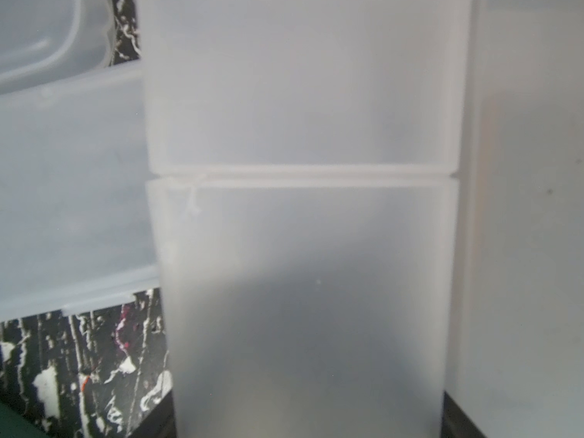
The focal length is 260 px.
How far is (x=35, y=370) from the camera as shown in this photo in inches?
4.68

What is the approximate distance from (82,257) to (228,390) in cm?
8.6

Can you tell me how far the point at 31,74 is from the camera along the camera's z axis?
10.7 centimetres

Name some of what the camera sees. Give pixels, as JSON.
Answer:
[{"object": "frosted white case", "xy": [303, 237]}]

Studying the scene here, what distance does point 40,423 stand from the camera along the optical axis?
0.118 metres

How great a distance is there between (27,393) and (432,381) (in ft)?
0.559

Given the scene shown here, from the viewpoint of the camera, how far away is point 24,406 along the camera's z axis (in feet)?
0.390

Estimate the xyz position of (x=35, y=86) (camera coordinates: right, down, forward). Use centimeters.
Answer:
(-10.0, -4.9, 11.0)

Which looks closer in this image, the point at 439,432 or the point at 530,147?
the point at 439,432

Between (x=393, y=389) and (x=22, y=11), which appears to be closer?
(x=393, y=389)

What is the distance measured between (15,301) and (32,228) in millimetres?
31

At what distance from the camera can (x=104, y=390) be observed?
0.116 m

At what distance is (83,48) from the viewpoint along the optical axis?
10.4 centimetres

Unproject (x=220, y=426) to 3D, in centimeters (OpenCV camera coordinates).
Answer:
(-1.8, 5.0, 6.7)

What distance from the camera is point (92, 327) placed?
4.59 inches

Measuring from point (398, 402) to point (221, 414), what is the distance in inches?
1.80

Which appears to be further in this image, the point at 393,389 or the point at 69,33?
the point at 69,33

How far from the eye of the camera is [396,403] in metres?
0.065
